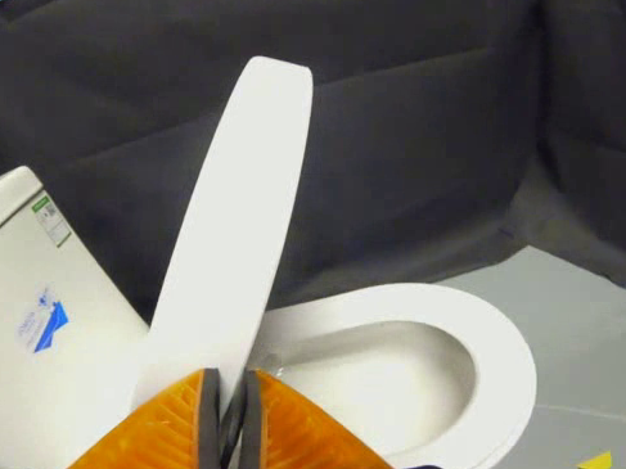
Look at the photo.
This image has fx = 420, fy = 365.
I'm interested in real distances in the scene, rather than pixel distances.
Between pixel (53,34) and pixel (84,197), how far is it? Roughly is fine. -> I'd say 0.41 m.
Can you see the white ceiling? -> nope
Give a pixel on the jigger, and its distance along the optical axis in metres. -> I don't see the jigger anywhere in the frame.
what is distance of the black cloth wall seen at (194,73) to the camera
Roughly is fine. -> It's about 0.71 m away.
how far away is pixel (99,311) from the camera in this shot
Roughly is fine. -> About 0.44 m from the camera.
